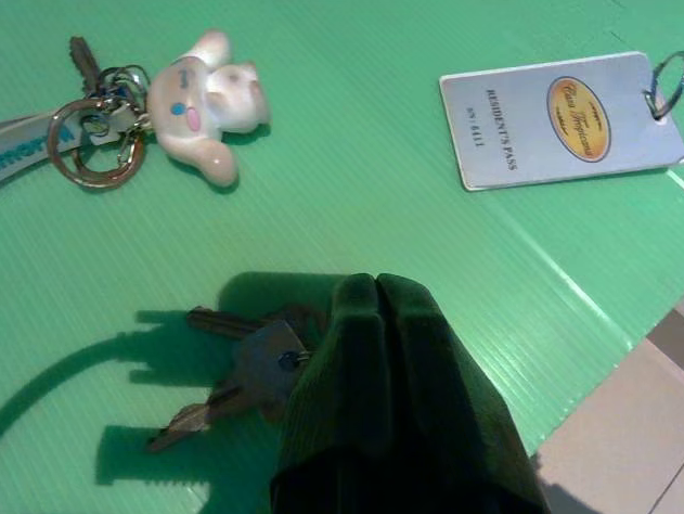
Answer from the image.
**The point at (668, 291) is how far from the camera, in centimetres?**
15.3cm.

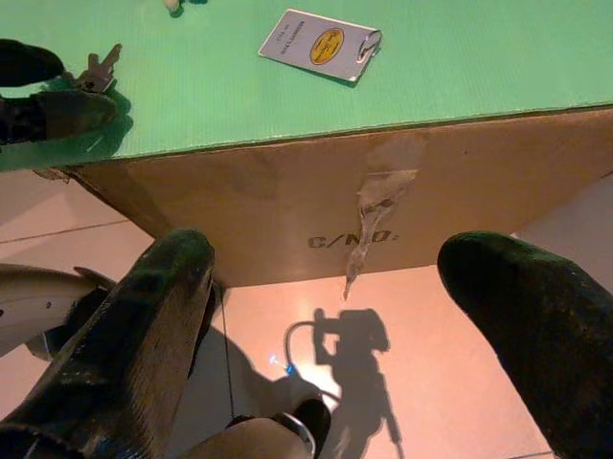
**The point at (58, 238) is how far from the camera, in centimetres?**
82.6cm.

